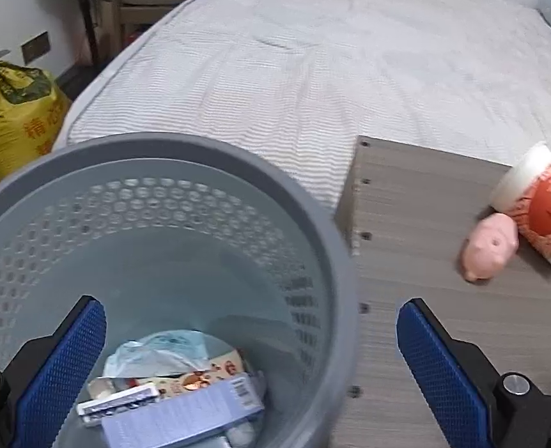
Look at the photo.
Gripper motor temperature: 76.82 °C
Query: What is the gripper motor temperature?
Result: 76.82 °C
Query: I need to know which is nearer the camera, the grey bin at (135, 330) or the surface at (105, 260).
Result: surface at (105, 260)
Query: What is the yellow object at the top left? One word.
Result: Bag
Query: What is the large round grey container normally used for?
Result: Holding things, such as rubbish
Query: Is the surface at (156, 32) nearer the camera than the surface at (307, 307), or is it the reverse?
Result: surface at (307, 307)
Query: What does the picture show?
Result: A gripper's two blue-padded fingers reach over a grey container with a few items inside, beside a wooden surface holding a small pink object and a red and white one, with white fabric behind.
